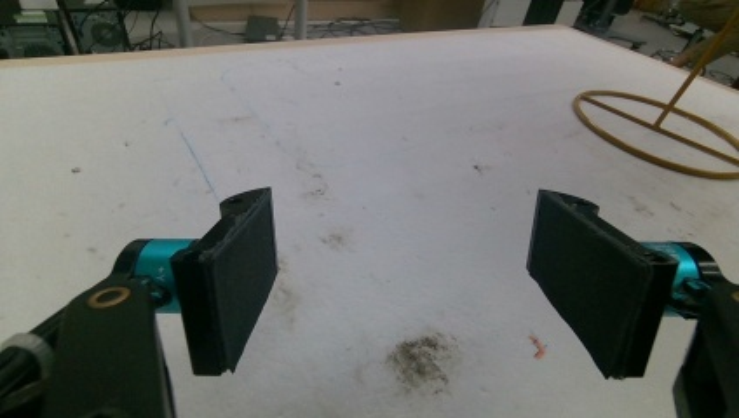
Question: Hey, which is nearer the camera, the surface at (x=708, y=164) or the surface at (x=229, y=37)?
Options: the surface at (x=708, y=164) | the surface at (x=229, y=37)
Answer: the surface at (x=708, y=164)

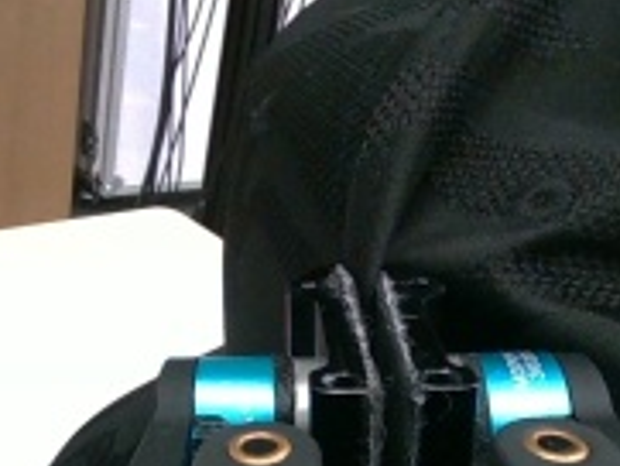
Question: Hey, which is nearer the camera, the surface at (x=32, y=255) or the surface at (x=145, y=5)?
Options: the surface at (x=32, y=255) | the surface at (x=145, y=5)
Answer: the surface at (x=32, y=255)

